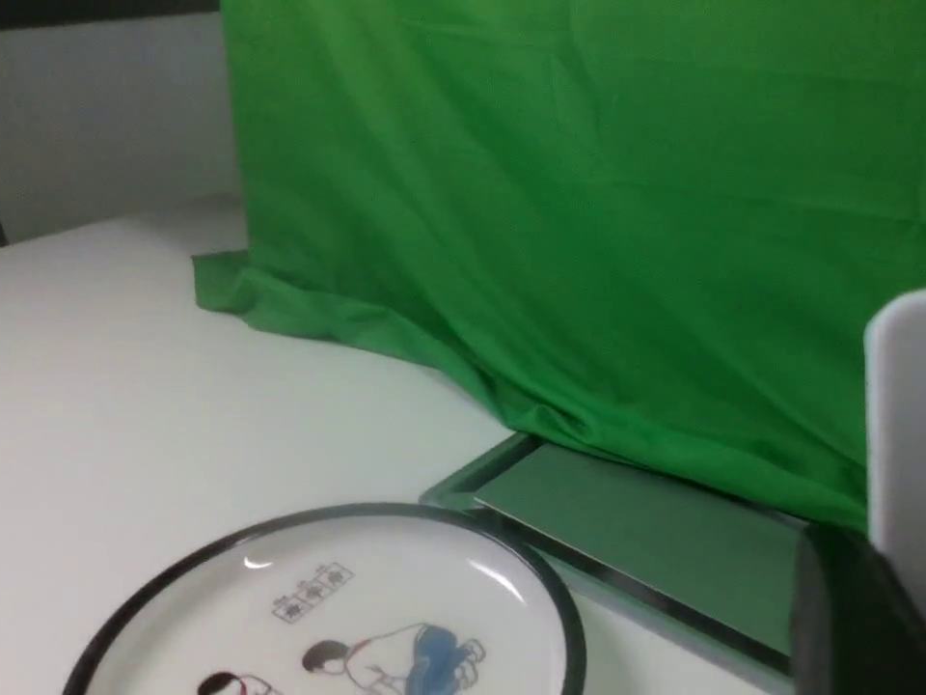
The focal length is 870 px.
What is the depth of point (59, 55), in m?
1.463
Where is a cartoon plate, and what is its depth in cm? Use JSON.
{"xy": [355, 599], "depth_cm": 38.7}
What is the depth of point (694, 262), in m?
0.455
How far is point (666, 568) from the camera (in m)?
0.416
